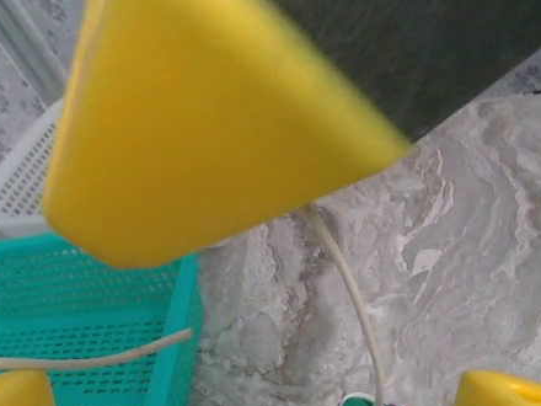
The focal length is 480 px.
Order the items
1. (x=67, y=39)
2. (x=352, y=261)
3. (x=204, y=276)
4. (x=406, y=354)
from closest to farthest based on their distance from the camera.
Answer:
(x=406, y=354) < (x=352, y=261) < (x=204, y=276) < (x=67, y=39)

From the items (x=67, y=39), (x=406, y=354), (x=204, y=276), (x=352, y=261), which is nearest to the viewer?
(x=406, y=354)

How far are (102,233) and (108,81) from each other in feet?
0.070

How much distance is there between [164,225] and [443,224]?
0.450 metres

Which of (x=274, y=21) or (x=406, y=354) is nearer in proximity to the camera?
(x=274, y=21)

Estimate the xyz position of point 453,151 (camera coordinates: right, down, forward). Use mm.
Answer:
(198, -55, 536)

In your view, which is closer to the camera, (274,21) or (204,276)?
(274,21)

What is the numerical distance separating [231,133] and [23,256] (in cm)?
50.8

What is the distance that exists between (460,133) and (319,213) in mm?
184

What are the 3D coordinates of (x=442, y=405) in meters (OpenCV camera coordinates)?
(0.126, 0.149, 0.355)

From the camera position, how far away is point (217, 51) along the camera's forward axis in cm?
4.3

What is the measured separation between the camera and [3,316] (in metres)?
0.547

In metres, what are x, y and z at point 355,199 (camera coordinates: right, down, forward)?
(0.092, -0.003, 0.529)

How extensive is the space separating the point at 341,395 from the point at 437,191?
23.4cm

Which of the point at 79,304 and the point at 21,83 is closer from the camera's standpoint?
the point at 79,304

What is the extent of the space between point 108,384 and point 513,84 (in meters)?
0.593

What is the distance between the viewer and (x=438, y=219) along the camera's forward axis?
1.567 feet

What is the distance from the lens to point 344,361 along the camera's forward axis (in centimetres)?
40.2

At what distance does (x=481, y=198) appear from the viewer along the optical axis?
1.571ft

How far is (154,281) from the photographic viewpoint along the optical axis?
0.477m

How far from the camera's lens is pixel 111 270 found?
47.6 cm

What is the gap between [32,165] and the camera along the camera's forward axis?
0.645 metres

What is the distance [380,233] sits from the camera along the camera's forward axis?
0.487 meters
